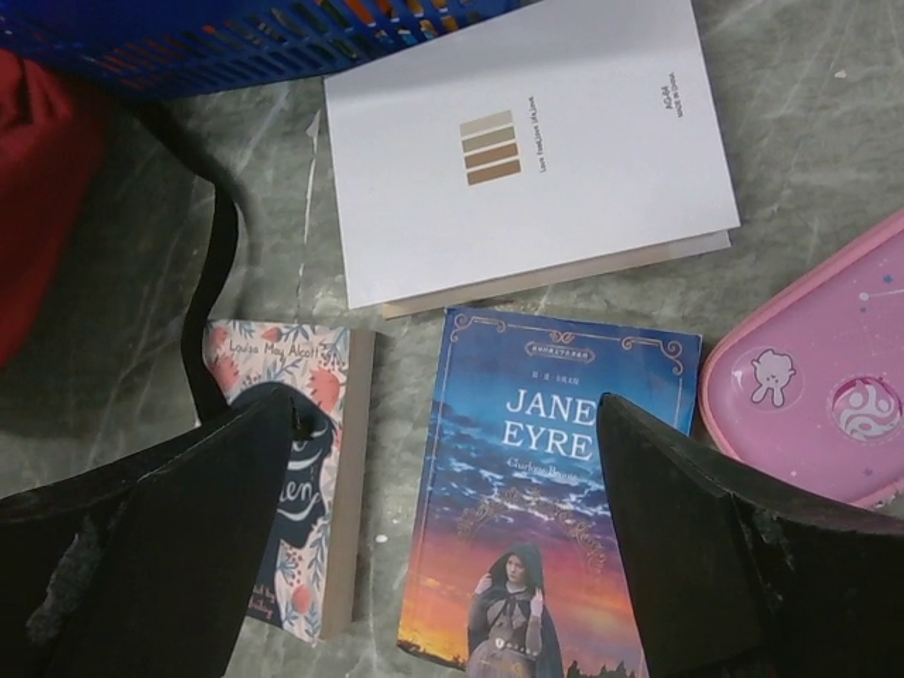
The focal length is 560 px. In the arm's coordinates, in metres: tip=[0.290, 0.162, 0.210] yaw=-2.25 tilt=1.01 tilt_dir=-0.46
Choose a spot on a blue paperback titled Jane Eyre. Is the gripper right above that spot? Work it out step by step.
Blue paperback titled Jane Eyre: at (565, 424)
Where the gripper would land: (561, 398)
Error right in the picture ≈ 0.002 m
Error up in the picture ≈ -0.015 m
Picture right, in the arm's axes = (cos(yaw), sin(yaw)) = (cos(-2.25), sin(-2.25)) = (-0.628, -0.778)
Picture up, in the arm's axes = (-sin(yaw), cos(yaw)) = (0.778, -0.628)
Move = error right × picture right + error up × picture up = 0.002 × (-0.628, -0.778) + (-0.015) × (0.778, -0.628) = (-0.013, 0.008) m
New position = tip + move = (0.290, 0.162) + (-0.013, 0.008) = (0.277, 0.170) m
Distance to move = √((-0.013)² + 0.008²) = 0.015 m
Lined up (within 0.02 m)? 0.015 < 0.02, so yes
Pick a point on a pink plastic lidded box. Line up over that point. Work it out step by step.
Pink plastic lidded box: at (819, 397)
Where the gripper would land: (561, 398)
Error right in the picture ≈ 0.124 m
Error up in the picture ≈ 0.000 m
Picture right, in the arm's axes = (cos(yaw), sin(yaw)) = (cos(-2.25), sin(-2.25)) = (-0.628, -0.778)
Picture up, in the arm's axes = (-sin(yaw), cos(yaw)) = (0.778, -0.628)
Move = error right × picture right + error up × picture up = 0.124 × (-0.628, -0.778) + 0.000 × (0.778, -0.628) = (-0.078, -0.096) m
New position = tip + move = (0.290, 0.162) + (-0.078, -0.096) = (0.212, 0.066) m
Distance to move = √((-0.078)² + (-0.096)²) = 0.124 m
Lined up to begin with (within 0.02 m)? 0.124 ≥ 0.02, so no
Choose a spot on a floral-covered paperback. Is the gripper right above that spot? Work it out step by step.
Floral-covered paperback: at (283, 360)
Where the gripper would land: (561, 398)
Error right in the picture ≈ -0.185 m
Error up in the picture ≈ 0.024 m
Picture right, in the arm's axes = (cos(yaw), sin(yaw)) = (cos(-2.25), sin(-2.25)) = (-0.628, -0.778)
Picture up, in the arm's axes = (-sin(yaw), cos(yaw)) = (0.778, -0.628)
Move = error right × picture right + error up × picture up = -0.185 × (-0.628, -0.778) + 0.024 × (0.778, -0.628) = (0.135, 0.129) m
New position = tip + move = (0.290, 0.162) + (0.135, 0.129) = (0.425, 0.291) m
Distance to move = √(0.135² + 0.129²) = 0.187 m
Lined up (within 0.02 m)? 0.187 ≥ 0.02, so no
